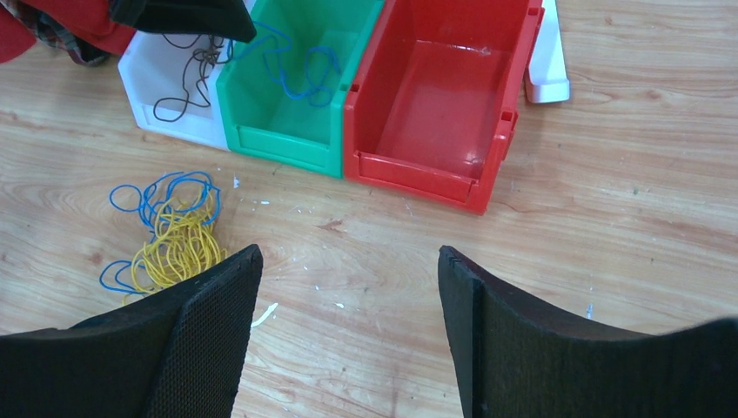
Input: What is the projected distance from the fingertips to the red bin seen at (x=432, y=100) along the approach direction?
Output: Around 0.225 metres forward.
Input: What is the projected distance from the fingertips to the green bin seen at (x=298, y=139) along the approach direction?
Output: Around 0.172 metres forward.
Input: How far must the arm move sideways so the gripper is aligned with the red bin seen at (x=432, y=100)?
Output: Roughly 0.068 metres right.
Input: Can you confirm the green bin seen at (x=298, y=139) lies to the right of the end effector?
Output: No
